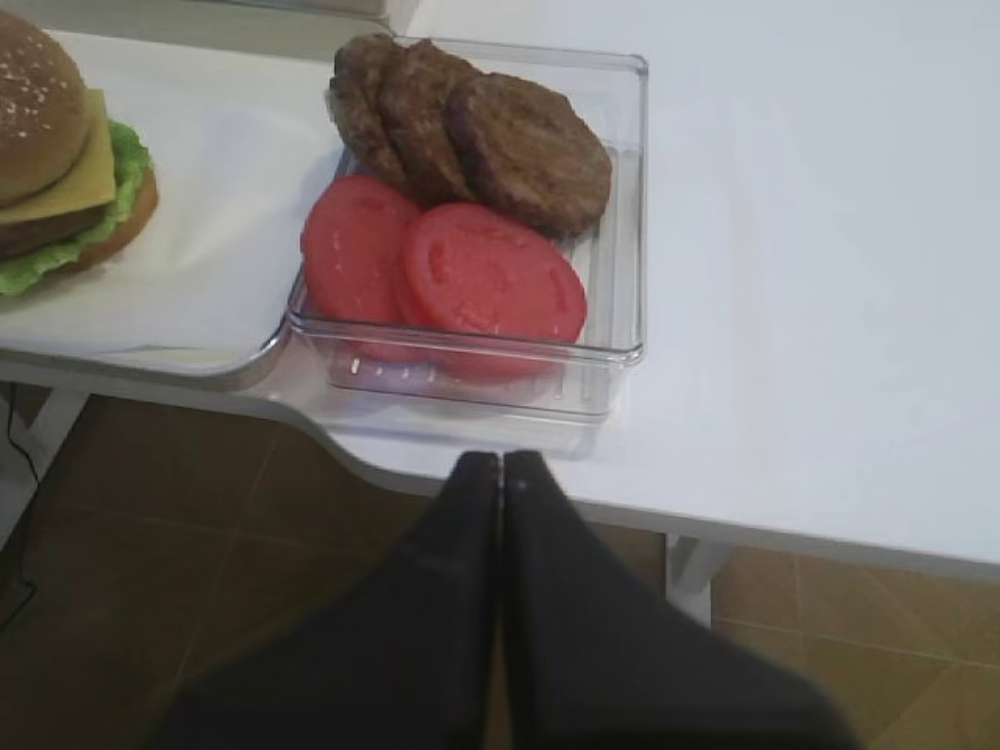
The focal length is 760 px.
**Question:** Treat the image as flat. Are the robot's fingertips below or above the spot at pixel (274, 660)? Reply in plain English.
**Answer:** In the image, the robot's fingertips are above the spot at pixel (274, 660).

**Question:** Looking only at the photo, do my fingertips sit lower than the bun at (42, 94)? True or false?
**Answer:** True.

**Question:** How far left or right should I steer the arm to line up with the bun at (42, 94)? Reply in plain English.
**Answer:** Approximately 18.9 centimeters to the left.

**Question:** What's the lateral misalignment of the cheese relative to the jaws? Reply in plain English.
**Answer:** Best guess: 17.7 centimeters to the left.

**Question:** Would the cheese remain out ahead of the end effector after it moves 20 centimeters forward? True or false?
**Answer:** True

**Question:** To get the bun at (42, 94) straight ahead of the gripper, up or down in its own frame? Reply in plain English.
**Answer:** Move the gripper up.

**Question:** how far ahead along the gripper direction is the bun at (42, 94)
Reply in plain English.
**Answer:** It's 23.7 centimeters.

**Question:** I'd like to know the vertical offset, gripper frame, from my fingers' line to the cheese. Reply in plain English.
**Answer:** It's 2.0 centimeters up.

